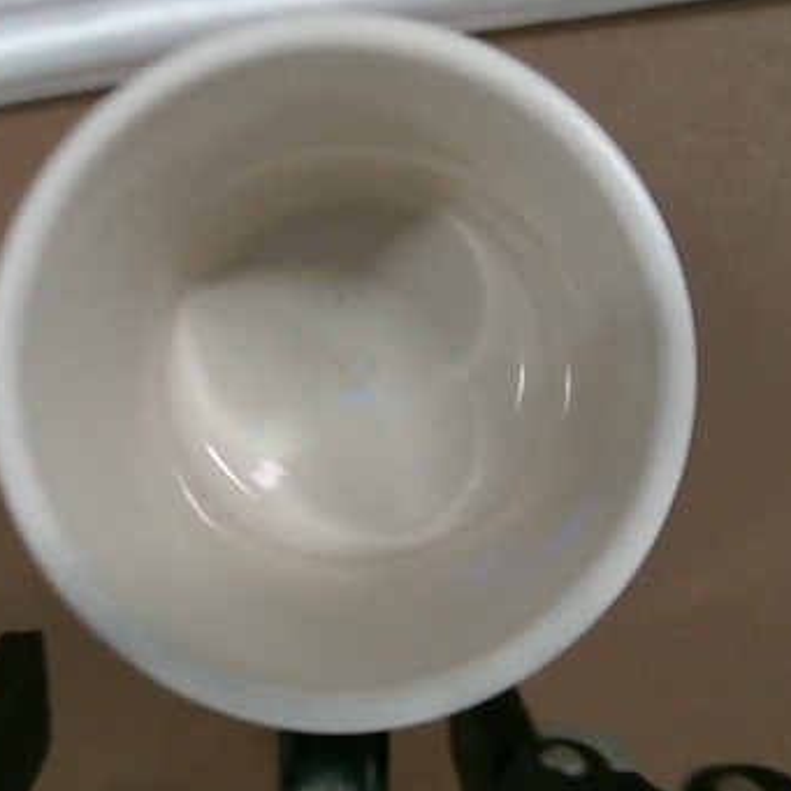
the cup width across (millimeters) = 114
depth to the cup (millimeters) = 202
